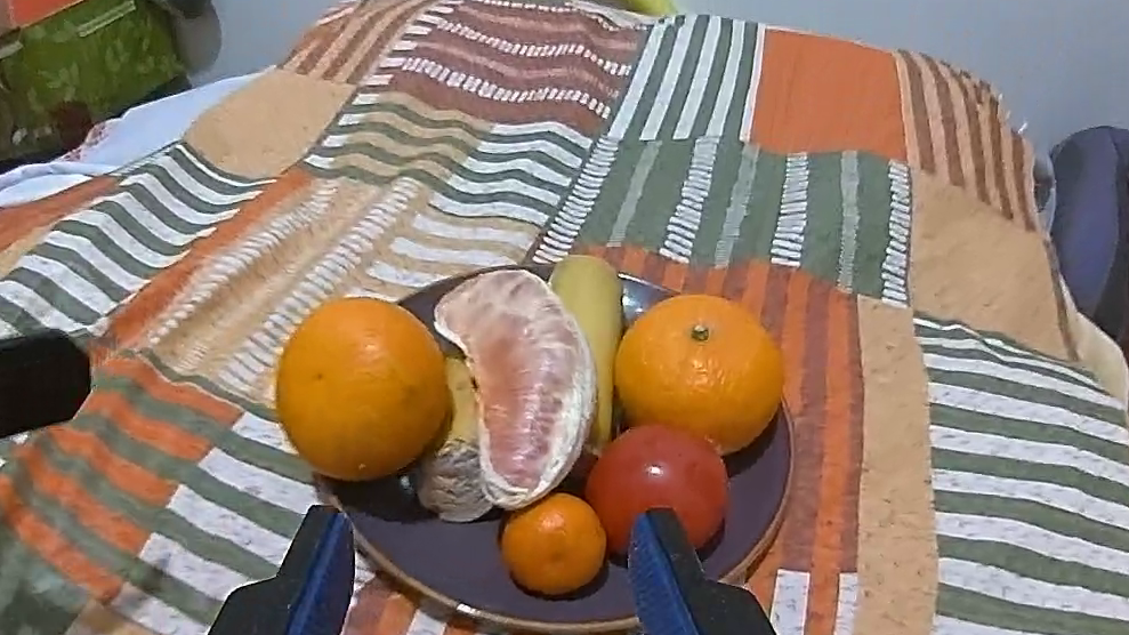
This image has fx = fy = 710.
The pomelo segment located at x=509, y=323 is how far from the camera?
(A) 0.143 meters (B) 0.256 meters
B
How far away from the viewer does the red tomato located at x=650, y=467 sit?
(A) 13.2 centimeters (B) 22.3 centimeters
B
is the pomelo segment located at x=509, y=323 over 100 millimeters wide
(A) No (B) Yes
A
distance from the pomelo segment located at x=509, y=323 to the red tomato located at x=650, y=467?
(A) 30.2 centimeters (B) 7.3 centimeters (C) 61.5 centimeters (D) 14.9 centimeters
B
